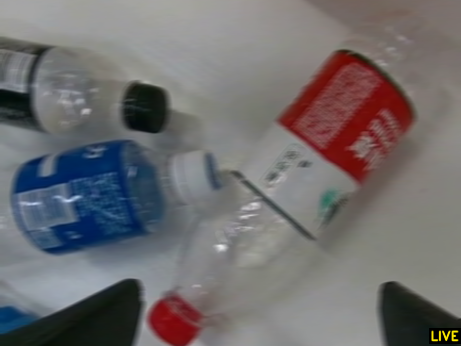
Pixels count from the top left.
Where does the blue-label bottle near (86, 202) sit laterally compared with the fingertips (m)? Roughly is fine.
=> left: 0.10
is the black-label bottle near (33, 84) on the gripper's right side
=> No.
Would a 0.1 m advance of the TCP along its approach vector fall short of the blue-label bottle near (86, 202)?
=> No.
